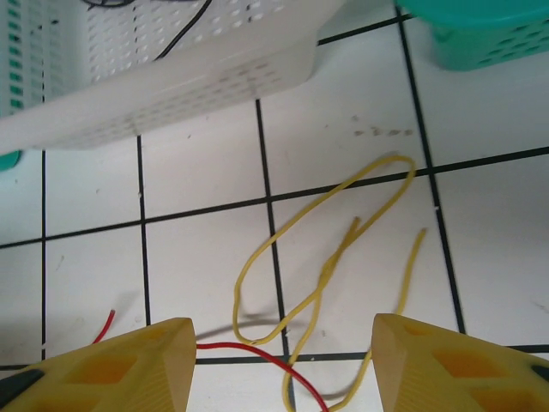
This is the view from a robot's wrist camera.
From the lens, the spot at pixel (x=467, y=187) is about 188 millimeters away.
The distance between the lens and the spot at pixel (x=295, y=321) is 208 millimeters.
The 3D distance between the spot at pixel (x=368, y=39) and the spot at pixel (x=295, y=321) comes to 184 millimeters.
A string stretched from the spot at pixel (x=518, y=373) to the spot at pixel (x=467, y=187) would measure 150 millimeters.
The camera is separated from the spot at pixel (x=352, y=27) by 220 millimeters.
The actual distance between the spot at pixel (x=352, y=27) and the spot at pixel (x=49, y=36) is close to 239 millimeters.
From where the picture was taken, the spot at pixel (x=161, y=195) is about 249 millimeters away.
The distance from the camera to the spot at pixel (x=518, y=373) is 60 millimeters.
